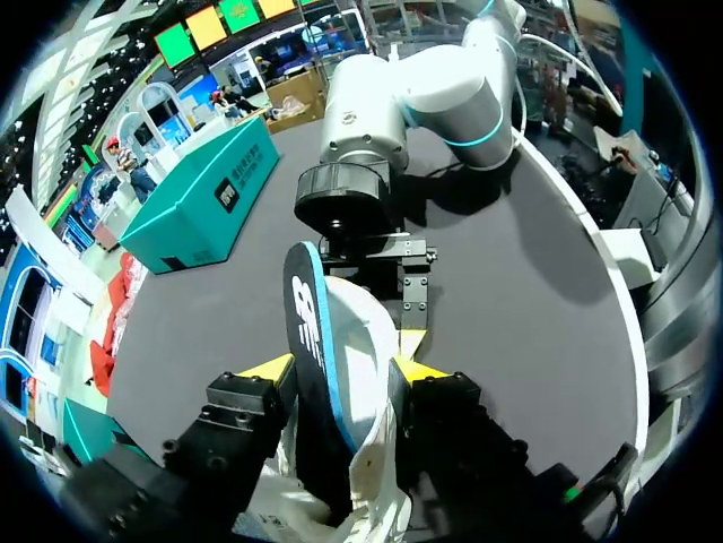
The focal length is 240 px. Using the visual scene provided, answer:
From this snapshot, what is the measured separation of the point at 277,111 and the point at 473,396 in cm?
301.4

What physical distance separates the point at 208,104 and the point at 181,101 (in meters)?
0.809

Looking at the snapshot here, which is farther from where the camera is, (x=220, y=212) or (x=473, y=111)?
(x=220, y=212)

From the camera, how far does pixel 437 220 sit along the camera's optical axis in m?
0.316

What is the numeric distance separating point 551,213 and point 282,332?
1.405 feet

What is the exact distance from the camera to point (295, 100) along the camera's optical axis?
2.217 metres

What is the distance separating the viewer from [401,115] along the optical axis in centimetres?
22.4

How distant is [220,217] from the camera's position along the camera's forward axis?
38.3cm

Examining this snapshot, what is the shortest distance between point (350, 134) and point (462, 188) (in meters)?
0.227

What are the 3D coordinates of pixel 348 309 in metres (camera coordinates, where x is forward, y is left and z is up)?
(0.152, 0.002, -0.026)

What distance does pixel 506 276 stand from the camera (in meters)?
0.239

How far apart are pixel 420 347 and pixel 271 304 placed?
0.198m

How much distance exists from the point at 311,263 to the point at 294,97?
9.658 feet

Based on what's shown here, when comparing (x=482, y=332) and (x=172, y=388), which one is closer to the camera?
(x=482, y=332)

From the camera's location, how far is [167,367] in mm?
294

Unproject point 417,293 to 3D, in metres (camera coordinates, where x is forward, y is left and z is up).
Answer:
(0.188, -0.054, -0.020)

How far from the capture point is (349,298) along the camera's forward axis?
0.152m

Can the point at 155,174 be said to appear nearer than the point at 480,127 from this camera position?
No

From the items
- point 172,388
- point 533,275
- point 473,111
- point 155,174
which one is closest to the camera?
point 473,111

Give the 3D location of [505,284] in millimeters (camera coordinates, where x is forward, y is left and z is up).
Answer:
(234, -178, -18)

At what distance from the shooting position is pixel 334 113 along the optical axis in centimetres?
21.6

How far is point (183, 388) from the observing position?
0.263 metres

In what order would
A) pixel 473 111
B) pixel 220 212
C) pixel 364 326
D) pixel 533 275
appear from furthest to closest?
pixel 220 212 → pixel 533 275 → pixel 473 111 → pixel 364 326
